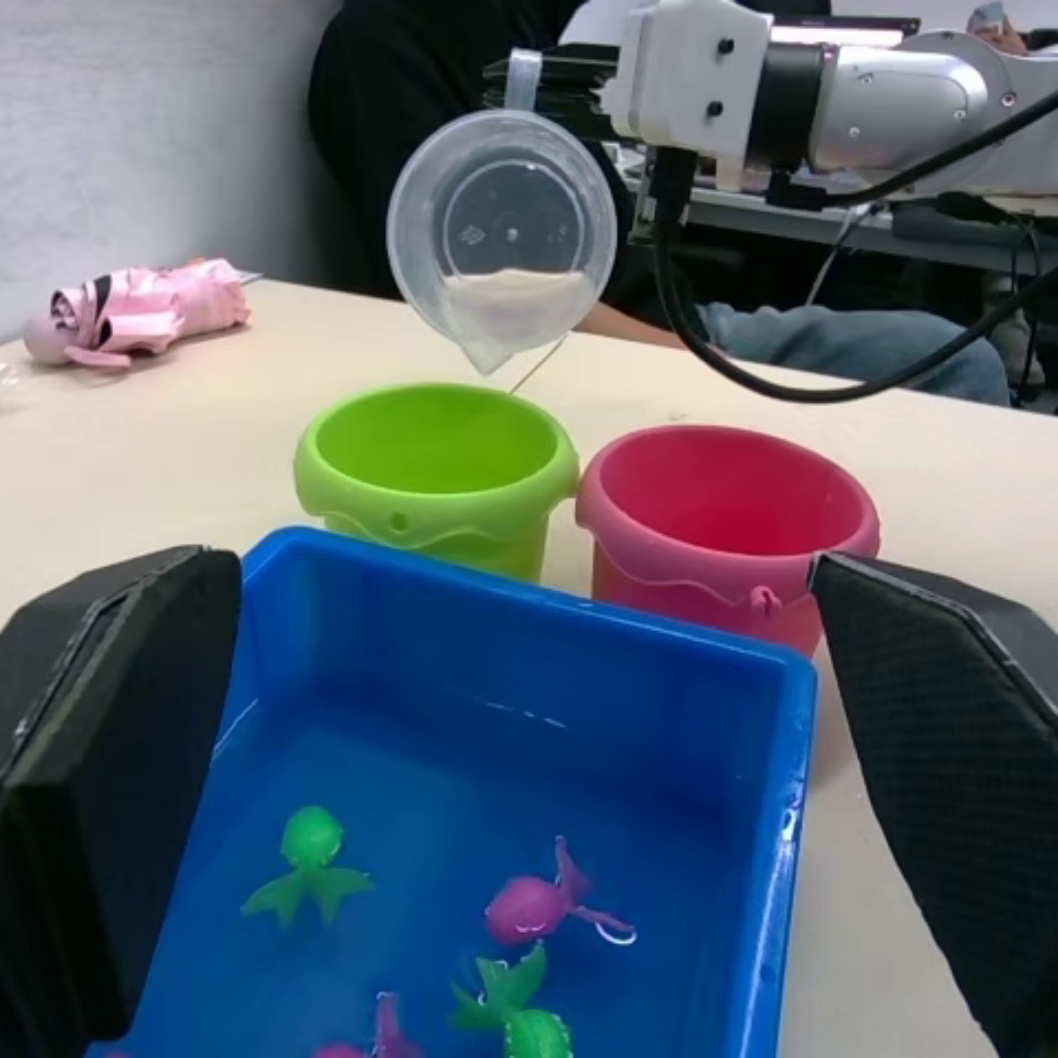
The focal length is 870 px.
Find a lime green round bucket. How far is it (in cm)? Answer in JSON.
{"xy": [477, 501], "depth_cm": 33.1}
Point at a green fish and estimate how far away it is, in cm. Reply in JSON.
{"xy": [311, 843], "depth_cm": 26.9}
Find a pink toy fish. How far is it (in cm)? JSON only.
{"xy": [527, 913], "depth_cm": 24.9}
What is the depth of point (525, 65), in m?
0.364
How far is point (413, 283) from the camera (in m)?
0.395
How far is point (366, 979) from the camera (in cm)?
24.1
